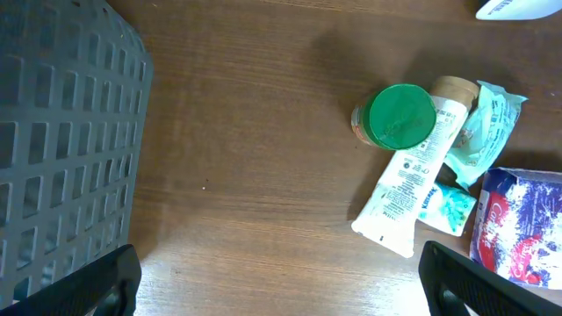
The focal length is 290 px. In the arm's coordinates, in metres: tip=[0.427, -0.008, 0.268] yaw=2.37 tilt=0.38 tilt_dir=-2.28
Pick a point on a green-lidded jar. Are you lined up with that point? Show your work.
Green-lidded jar: pixel (399, 116)
Going straight down, the gripper lands at: (286, 169)
Error right in the image ≈ 0.110 m
Error up in the image ≈ 0.063 m
Image right, in the arm's axes = (cos(yaw), sin(yaw)) = (cos(2.37), sin(2.37)) = (-0.717, 0.697)
Image up, in the arm's axes = (-sin(yaw), cos(yaw)) = (-0.697, -0.717)
Move = error right * image right + error up * image up = 0.110 * (-0.717, 0.697) + 0.063 * (-0.697, -0.717) = (-0.123, 0.031) m
New position = tip + move = (0.427, -0.008) + (-0.123, 0.031) = (0.304, 0.023) m
Distance to move = sqrt((-0.123)^2 + 0.031^2) = 0.127 m
Lined up (within 0.02 m)? 0.127 >= 0.02, so no
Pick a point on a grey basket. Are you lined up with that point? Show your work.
Grey basket: pixel (61, 132)
Going straight down, the gripper lands at: (286, 169)
Error right in the image ≈ -0.159 m
Error up in the image ≈ 0.043 m
Image right, in the arm's axes = (cos(yaw), sin(yaw)) = (cos(2.37), sin(2.37)) = (-0.717, 0.697)
Image up, in the arm's axes = (-sin(yaw), cos(yaw)) = (-0.697, -0.717)
Move = error right * image right + error up * image up = -0.159 * (-0.717, 0.697) + 0.043 * (-0.697, -0.717) = (0.084, -0.142) m
New position = tip + move = (0.427, -0.008) + (0.084, -0.142) = (0.511, -0.150) m
Distance to move = sqrt(0.084^2 + (-0.142)^2) = 0.165 m
Lined up (within 0.02 m)? 0.165 >= 0.02, so no
